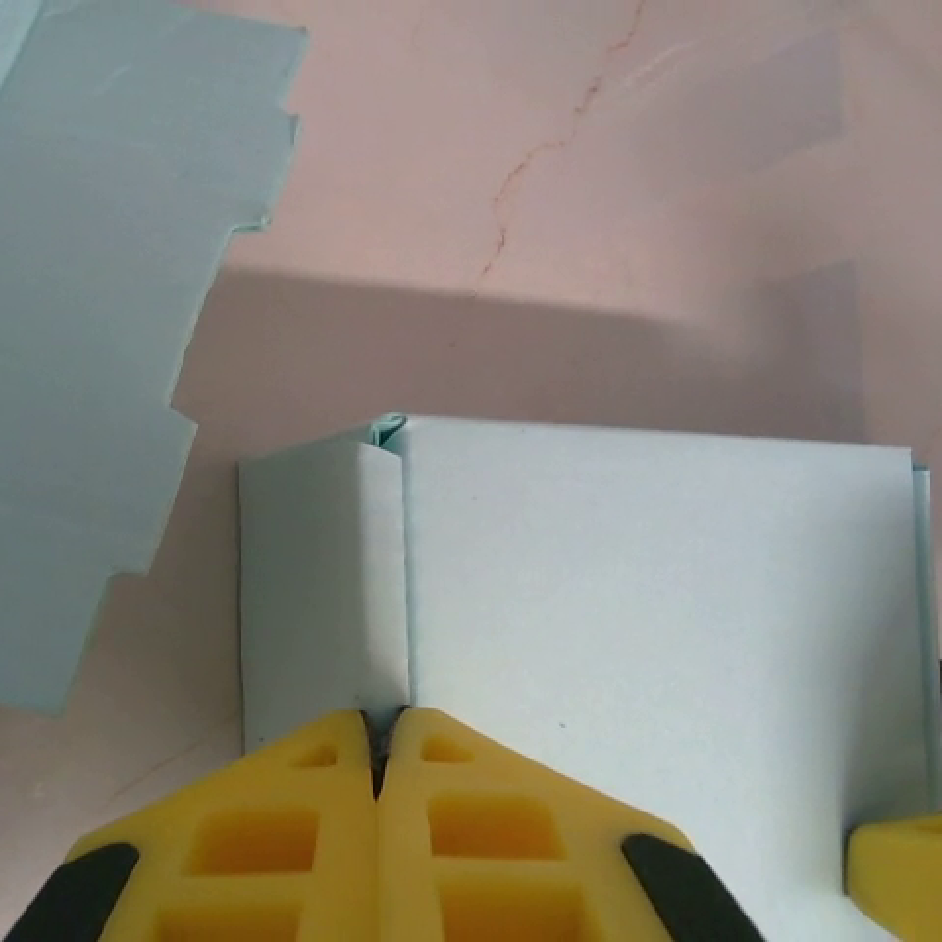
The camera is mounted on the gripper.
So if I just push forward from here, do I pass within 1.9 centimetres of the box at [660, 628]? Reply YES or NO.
NO

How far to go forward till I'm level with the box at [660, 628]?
approximately 3 centimetres

